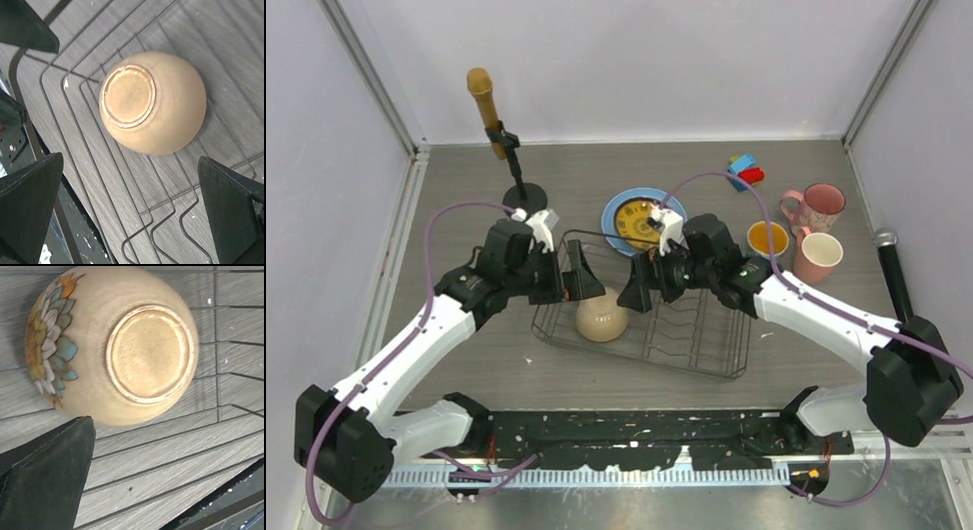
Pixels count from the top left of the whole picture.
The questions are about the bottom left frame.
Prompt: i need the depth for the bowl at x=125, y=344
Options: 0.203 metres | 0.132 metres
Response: 0.203 metres

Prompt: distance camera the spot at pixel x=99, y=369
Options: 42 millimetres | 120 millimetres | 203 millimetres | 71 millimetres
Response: 203 millimetres

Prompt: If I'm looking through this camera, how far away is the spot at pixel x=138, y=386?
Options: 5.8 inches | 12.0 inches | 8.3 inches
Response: 8.3 inches

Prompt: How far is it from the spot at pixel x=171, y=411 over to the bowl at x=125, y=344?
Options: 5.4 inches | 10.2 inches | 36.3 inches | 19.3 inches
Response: 5.4 inches

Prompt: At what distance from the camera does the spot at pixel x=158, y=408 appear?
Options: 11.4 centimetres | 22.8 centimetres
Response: 22.8 centimetres

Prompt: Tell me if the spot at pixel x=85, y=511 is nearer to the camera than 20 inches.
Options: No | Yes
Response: Yes

